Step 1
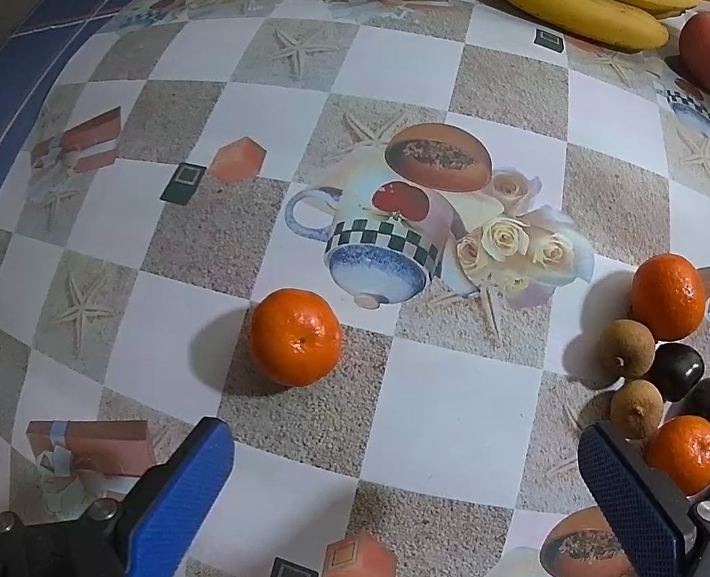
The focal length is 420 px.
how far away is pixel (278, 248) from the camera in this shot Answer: approx. 7.5 inches
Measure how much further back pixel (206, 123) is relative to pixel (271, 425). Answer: approx. 2.0 inches
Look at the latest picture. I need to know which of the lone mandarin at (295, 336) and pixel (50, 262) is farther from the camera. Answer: pixel (50, 262)
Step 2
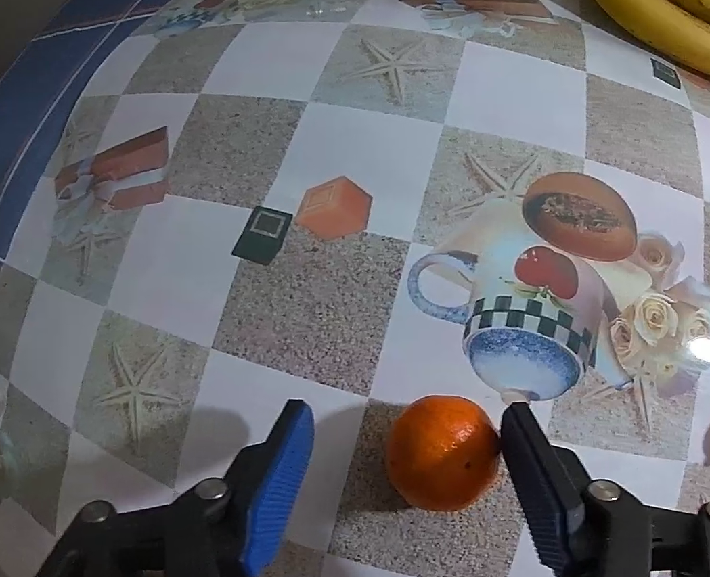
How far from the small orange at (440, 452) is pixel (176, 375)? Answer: approx. 4.4 inches
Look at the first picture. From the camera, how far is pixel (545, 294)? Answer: approx. 6.9 inches
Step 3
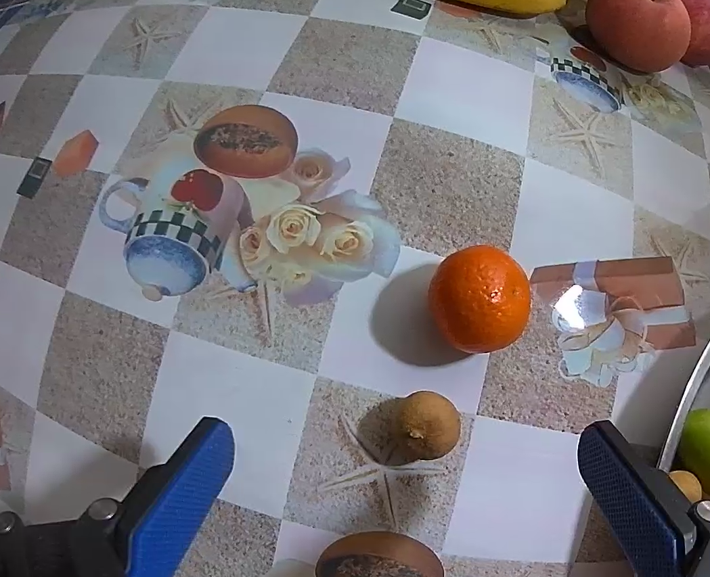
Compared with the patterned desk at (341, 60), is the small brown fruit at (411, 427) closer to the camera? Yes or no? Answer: yes
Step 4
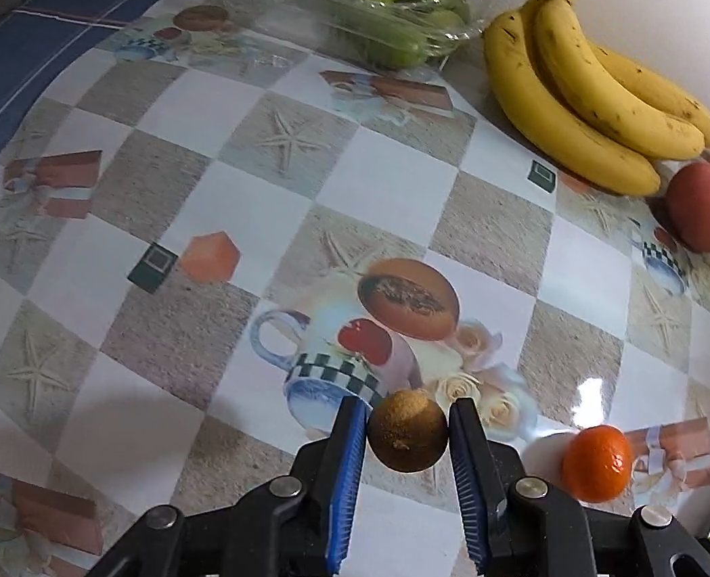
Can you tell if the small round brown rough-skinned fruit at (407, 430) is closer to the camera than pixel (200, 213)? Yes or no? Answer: yes
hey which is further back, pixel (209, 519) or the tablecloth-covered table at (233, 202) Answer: the tablecloth-covered table at (233, 202)
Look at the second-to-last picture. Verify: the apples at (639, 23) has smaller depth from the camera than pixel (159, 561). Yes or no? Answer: no
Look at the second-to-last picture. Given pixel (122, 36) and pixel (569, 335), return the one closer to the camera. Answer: pixel (569, 335)
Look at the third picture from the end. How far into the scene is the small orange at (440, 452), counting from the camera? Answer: approx. 4.3 inches
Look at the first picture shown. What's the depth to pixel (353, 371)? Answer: approx. 6.8 inches
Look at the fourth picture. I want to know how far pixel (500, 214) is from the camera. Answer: approx. 9.2 inches
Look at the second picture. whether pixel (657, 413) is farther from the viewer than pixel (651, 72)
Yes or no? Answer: no
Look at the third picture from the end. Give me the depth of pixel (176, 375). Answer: approx. 6.3 inches
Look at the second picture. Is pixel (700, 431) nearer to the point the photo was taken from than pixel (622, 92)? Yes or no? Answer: yes
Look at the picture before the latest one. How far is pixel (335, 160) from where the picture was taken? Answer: approx. 7.3 inches
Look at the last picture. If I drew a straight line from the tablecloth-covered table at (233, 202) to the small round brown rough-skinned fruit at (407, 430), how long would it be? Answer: approx. 6.3 inches
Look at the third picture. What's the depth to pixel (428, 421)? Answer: approx. 5.4 inches
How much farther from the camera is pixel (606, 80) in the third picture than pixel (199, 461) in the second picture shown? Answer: 2.2 inches
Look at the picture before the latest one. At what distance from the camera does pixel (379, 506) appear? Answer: approx. 5.9 inches
